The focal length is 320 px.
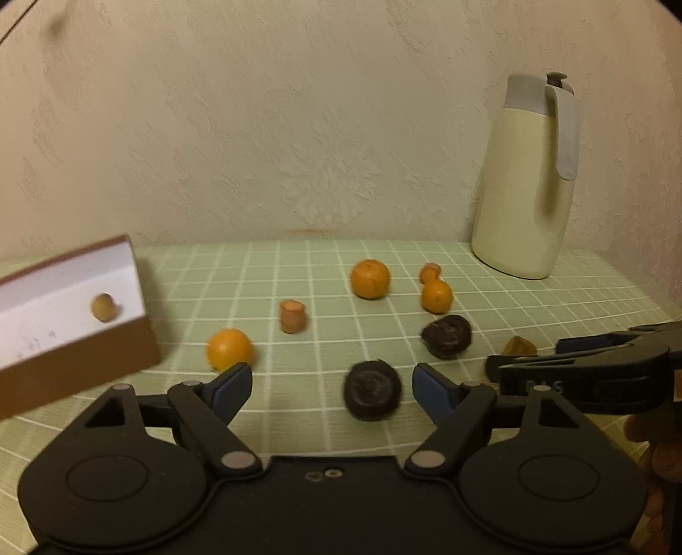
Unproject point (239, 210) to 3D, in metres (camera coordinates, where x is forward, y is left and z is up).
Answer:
(0.437, 0.144, 0.097)

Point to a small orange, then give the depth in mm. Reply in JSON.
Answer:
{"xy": [230, 349], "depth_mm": 209}

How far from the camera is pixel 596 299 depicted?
0.355 meters

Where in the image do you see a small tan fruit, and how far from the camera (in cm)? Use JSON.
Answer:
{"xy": [103, 306], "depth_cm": 24.7}

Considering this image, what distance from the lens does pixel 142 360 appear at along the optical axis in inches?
8.21

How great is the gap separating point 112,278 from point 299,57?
1.215ft

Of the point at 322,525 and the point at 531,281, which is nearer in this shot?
the point at 322,525

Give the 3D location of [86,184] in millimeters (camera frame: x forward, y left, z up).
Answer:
(369, 395, 150)

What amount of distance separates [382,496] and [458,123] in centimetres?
48.3

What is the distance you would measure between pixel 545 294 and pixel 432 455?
1.265 ft

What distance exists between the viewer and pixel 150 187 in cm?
39.6

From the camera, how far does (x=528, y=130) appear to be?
311mm

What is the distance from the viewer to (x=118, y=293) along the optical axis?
301mm

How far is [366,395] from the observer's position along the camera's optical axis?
18.9 centimetres

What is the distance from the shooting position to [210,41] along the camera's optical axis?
316 millimetres

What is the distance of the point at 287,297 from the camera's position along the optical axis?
0.318 m

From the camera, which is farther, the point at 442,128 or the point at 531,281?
the point at 442,128

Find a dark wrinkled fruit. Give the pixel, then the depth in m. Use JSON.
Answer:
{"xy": [372, 389], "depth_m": 0.191}

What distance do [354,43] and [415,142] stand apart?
0.549ft

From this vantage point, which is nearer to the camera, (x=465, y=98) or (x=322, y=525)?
(x=322, y=525)
